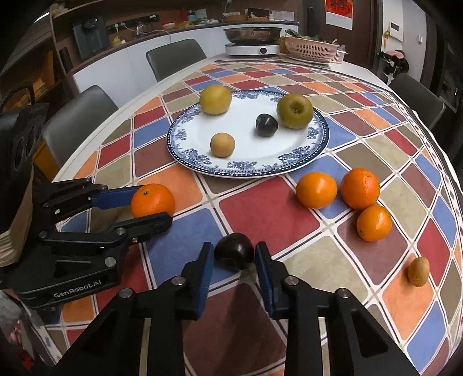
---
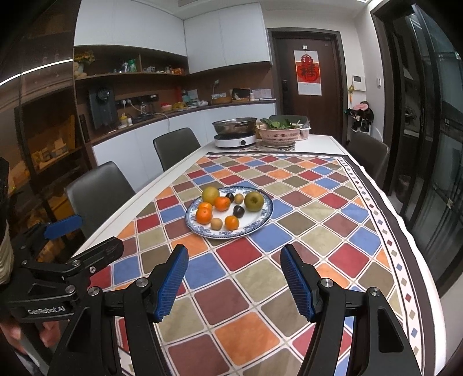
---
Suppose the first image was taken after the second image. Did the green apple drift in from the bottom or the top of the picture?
The bottom.
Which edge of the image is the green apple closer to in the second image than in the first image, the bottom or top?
Bottom.
